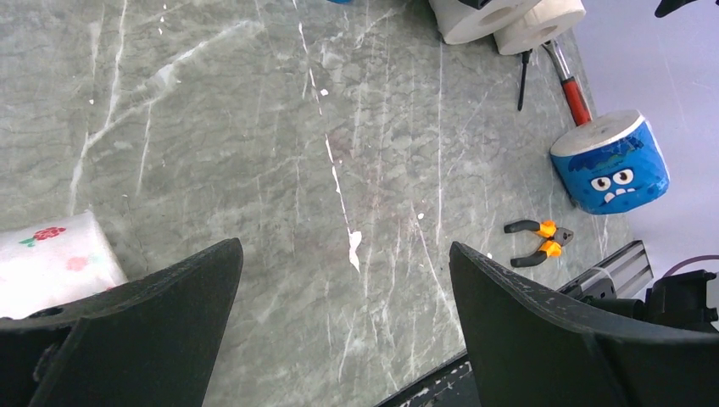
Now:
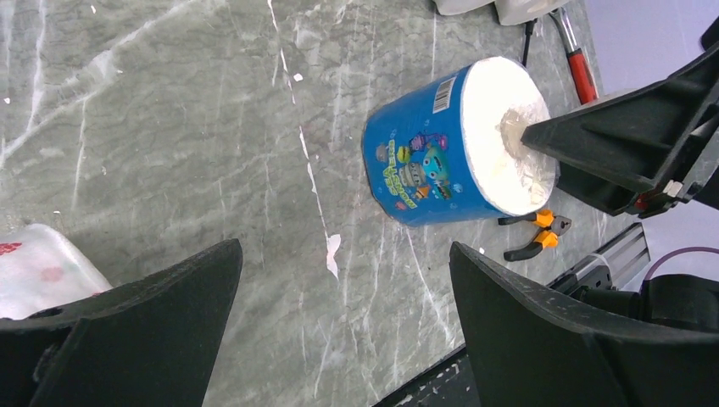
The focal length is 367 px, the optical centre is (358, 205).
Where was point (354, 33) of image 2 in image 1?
[372, 57]
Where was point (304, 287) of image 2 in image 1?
[330, 277]
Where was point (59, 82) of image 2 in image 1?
[132, 88]
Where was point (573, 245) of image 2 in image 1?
[576, 257]
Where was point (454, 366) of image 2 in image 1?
[467, 364]
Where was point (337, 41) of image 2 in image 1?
[356, 63]
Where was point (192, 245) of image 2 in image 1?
[234, 232]
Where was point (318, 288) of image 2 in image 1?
[342, 279]
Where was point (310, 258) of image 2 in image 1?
[335, 251]
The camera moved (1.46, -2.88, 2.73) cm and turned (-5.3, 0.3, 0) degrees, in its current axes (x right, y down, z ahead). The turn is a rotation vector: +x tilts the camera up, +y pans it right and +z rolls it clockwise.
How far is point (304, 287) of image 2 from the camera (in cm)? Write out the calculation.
Match in image 1: (330, 277)
Lens distortion: small
Corrected for the turn = (330, 277) rotated by (5.3, -0.3, 0) degrees = (328, 242)
Shift in y = 242 − 287 = -45 px
Pixels from centre = 242 − 205 = 37 px
Depth = (focal length × move down − pixels from centre × move ahead) ÷ shift = (367 × (-2.88) − 37 × 2.73) ÷ (-45) = (-1056.96 − 101.01) ÷ (-45) = -1157.97 ÷ (-45) = 25.7 cm
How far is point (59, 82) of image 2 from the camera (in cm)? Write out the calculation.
Match in image 1: (132, 88)
Lens distortion: small
Corrected for the turn = (132, 88) rotated by (5.3, -0.3, 0) degrees = (121, 49)
Shift in x = 121 − 59 = 62 px
Pixels from centre = 121 − 358 = -237 px
Depth = (focal length × move right − pixels from centre × move ahead) ÷ shift = (367 × 1.46 − (-237) × 2.73) ÷ 62 = (535.82 − (-647.01)) ÷ 62 = 1182.83 ÷ 62 = 19.1 cm
